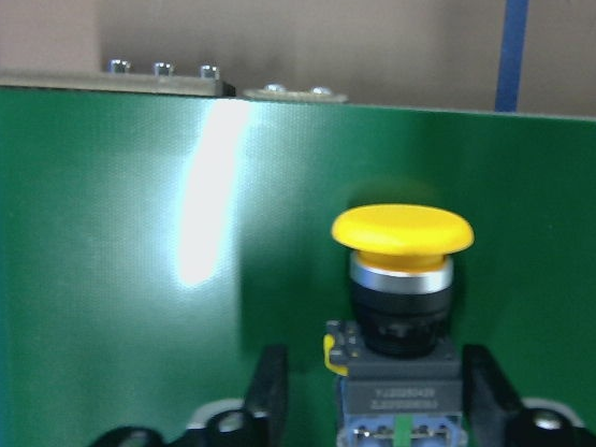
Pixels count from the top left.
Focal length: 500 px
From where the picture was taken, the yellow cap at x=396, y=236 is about 13.4 cm away.
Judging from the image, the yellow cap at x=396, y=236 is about 4.0 cm long.
